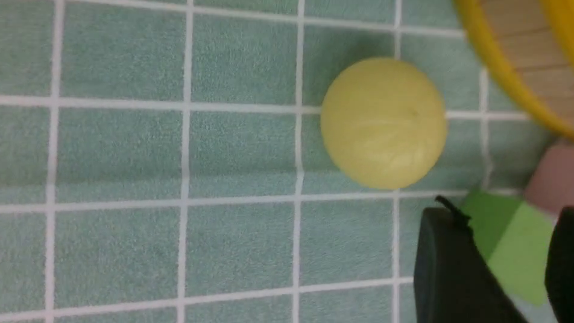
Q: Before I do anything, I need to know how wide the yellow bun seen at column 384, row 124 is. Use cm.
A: I'd estimate 5.2 centimeters.
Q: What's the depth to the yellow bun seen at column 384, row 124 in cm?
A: About 21.2 centimeters from the camera.
